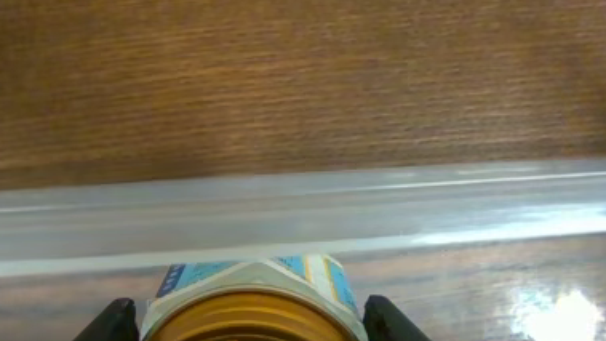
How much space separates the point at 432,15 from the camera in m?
0.162

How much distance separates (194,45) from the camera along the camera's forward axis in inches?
5.89

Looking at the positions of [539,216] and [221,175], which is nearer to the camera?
[221,175]

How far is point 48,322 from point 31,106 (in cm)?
6.4

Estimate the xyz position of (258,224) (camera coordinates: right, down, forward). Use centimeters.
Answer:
(-1.4, 1.7, 16.0)

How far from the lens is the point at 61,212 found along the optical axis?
147 millimetres

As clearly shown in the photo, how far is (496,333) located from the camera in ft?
0.585

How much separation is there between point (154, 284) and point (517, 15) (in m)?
0.141

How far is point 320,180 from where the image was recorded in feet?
0.530

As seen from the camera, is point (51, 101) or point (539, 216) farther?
point (539, 216)

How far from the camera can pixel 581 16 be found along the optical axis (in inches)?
6.78

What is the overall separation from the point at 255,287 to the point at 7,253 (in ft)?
0.324

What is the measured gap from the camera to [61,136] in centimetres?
14.5

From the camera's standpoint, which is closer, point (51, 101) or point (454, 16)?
point (51, 101)

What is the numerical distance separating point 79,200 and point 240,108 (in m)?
0.055

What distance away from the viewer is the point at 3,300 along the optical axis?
5.76 inches

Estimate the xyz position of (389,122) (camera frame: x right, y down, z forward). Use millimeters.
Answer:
(26, -15, 163)

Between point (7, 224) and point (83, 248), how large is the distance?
2.3 cm

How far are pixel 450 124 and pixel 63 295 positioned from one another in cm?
12.9

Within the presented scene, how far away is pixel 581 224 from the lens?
0.181 m

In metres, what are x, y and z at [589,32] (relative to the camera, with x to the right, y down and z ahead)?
(0.092, -0.045, 0.174)
